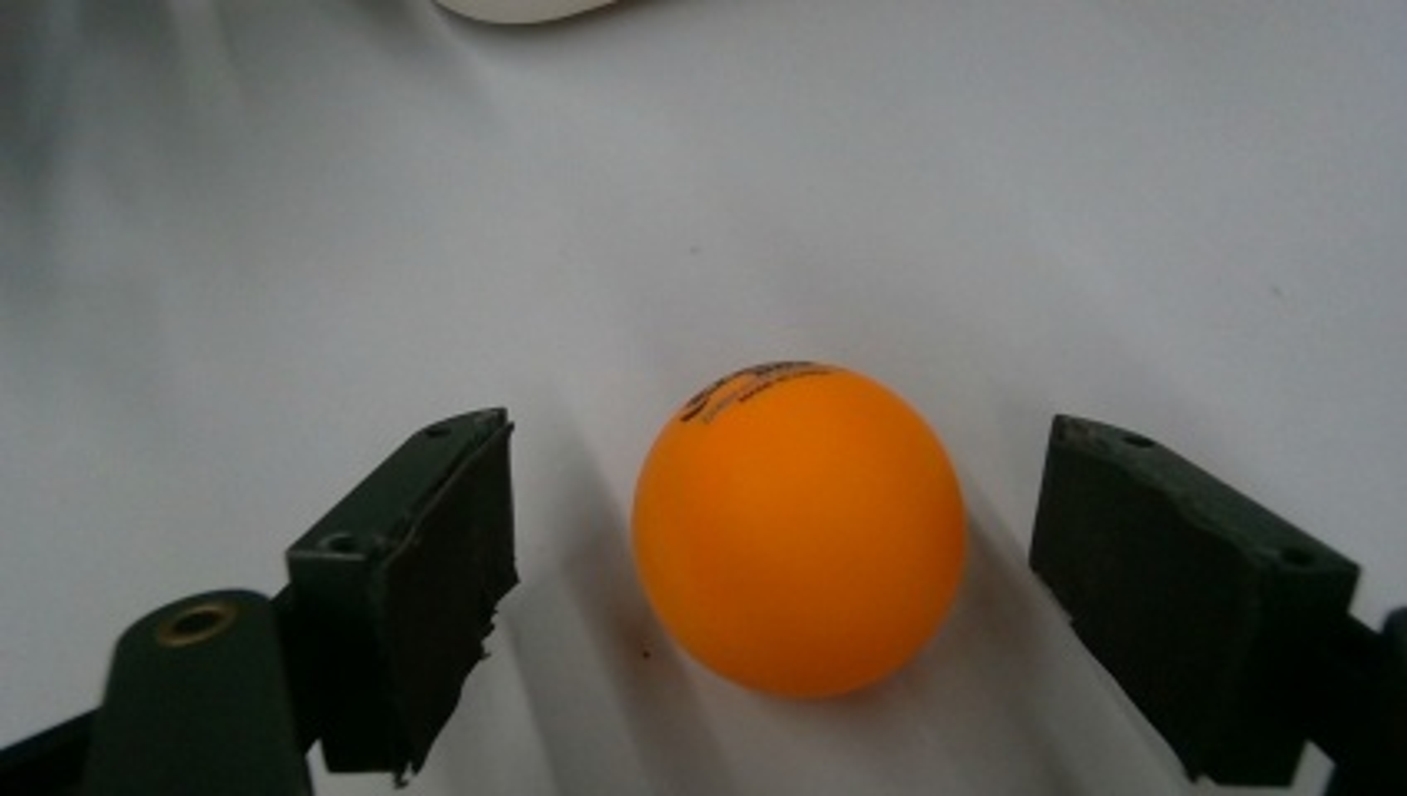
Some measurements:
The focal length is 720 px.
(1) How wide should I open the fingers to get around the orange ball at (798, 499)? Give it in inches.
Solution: Approx. 1.5 in
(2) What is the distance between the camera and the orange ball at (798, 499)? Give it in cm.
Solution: Approx. 7.3 cm
